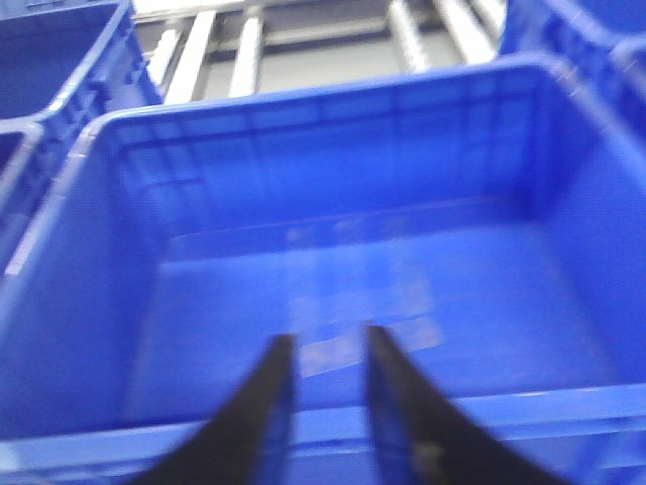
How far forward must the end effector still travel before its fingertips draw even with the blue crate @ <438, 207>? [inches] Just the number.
15.9

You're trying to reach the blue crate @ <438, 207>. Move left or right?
right

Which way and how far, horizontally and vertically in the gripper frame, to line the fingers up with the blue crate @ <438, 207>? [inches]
right 4.9 and down 3.5

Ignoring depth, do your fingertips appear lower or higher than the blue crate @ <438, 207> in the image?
lower

